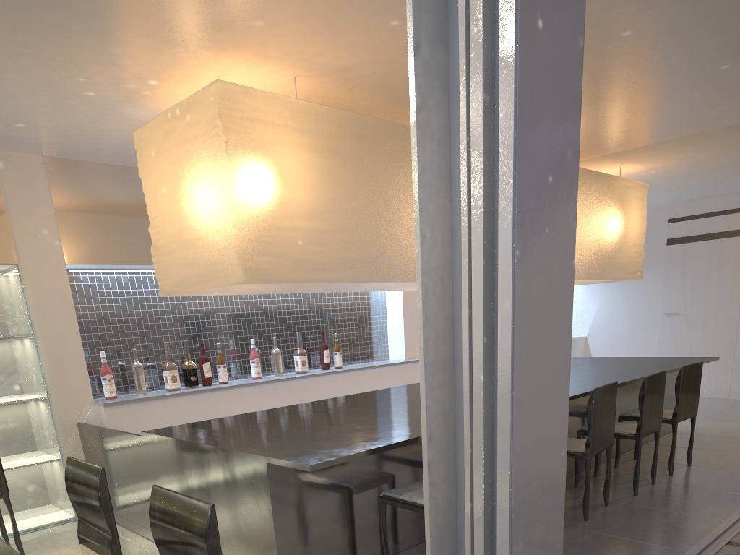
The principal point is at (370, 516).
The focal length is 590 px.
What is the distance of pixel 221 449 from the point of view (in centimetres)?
147

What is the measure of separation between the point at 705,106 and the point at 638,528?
138 cm

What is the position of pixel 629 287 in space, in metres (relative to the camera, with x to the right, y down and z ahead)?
(1.83, -1.61, 4.20)

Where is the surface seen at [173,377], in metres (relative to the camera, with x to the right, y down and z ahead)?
(-0.80, -0.56, 2.41)

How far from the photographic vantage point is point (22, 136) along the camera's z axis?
176 cm

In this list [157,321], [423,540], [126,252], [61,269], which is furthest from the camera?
[157,321]

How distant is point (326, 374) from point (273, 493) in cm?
159

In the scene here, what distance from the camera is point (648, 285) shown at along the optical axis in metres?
4.10

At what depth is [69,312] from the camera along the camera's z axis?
2102 millimetres

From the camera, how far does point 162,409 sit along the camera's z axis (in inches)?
91.2

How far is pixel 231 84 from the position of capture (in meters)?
1.32

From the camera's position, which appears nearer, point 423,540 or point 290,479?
point 290,479

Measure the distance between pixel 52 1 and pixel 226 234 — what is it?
48 cm

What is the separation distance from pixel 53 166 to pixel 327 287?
98 centimetres

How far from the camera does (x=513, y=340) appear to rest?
0.75m

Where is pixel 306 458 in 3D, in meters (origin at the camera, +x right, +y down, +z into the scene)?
(-0.14, -0.13, 1.29)

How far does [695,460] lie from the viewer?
8.19 ft

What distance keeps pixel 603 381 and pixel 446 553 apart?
1.59m

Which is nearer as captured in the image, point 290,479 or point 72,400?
point 290,479

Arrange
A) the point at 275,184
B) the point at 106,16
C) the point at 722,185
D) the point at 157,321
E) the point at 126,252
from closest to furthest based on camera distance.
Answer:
1. the point at 106,16
2. the point at 275,184
3. the point at 126,252
4. the point at 157,321
5. the point at 722,185

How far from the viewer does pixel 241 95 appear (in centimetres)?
134

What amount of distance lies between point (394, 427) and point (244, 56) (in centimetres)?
90
